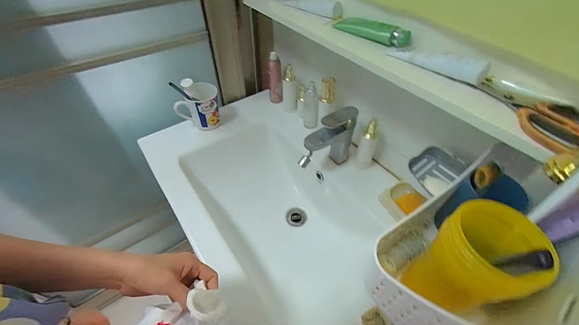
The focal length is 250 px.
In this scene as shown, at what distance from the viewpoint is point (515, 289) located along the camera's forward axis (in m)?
0.186

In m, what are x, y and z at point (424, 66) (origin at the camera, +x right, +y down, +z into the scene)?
(0.223, -0.158, 0.417)

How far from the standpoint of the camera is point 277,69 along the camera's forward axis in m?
0.787

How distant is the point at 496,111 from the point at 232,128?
63.6 cm

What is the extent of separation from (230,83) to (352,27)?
2.428 ft

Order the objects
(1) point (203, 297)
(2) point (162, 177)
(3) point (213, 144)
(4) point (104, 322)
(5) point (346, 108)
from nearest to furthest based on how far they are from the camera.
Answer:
1. (1) point (203, 297)
2. (4) point (104, 322)
3. (5) point (346, 108)
4. (2) point (162, 177)
5. (3) point (213, 144)

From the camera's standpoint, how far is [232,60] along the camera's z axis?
1.022 metres

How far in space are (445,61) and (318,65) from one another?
313 mm

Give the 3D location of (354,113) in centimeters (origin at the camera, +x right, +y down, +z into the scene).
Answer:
(15.2, -11.5, 59.1)

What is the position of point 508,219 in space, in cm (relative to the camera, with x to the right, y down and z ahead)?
(18.9, 4.9, 21.9)

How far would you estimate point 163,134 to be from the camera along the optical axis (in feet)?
2.422

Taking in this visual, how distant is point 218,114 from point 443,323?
27.99 inches

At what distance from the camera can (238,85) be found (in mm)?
1102

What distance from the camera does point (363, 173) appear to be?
2.251 ft

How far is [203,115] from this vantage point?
0.723 meters

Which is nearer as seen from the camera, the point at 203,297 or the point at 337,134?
the point at 203,297

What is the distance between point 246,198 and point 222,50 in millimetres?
628

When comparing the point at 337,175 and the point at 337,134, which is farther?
the point at 337,175

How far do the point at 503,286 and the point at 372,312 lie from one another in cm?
31.7

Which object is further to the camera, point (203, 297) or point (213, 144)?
point (213, 144)

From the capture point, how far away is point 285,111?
34.08 inches

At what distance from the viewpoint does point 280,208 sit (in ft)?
2.575

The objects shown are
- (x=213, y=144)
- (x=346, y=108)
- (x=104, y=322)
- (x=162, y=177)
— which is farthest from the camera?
(x=213, y=144)
